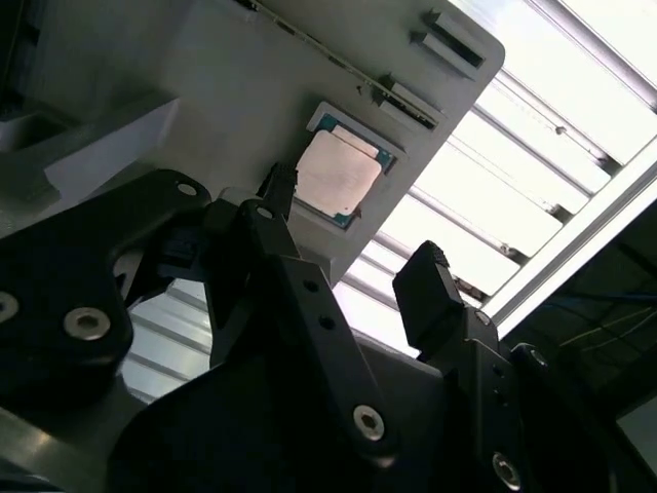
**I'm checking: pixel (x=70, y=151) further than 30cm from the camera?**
No.

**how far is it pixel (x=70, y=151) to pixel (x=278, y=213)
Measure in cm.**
Just about 7.9cm.

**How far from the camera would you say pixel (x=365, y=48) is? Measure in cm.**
I'd estimate 21.4cm.

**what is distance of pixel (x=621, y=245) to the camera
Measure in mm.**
It's about 1175mm away.

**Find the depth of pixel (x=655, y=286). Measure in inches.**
Maybe 48.8in.

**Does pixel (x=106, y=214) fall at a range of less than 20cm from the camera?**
Yes.

